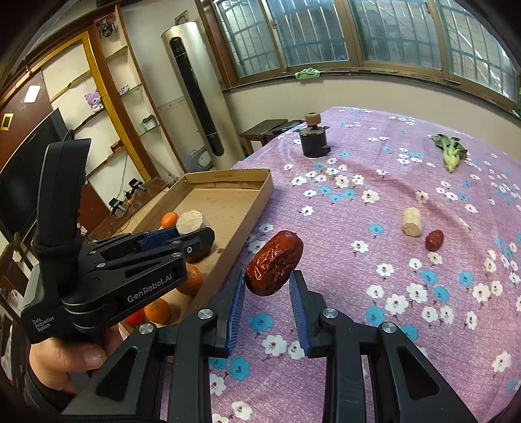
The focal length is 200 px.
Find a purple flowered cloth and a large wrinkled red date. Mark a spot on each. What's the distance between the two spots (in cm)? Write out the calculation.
Purple flowered cloth: pixel (274, 387), depth ≈ 13.6 cm
Large wrinkled red date: pixel (277, 259), depth ≈ 11.8 cm
Difference across the image ≈ 12.5 cm
Depth difference = 13.6 - 11.8 = 1.8 cm
Distance = √(difference across the image² + depth difference²) = √(12.5² + 1.8²) = 12.6 cm
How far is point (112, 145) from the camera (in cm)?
139.3
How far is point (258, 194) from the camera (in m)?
0.274
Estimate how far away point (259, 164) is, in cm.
42.0
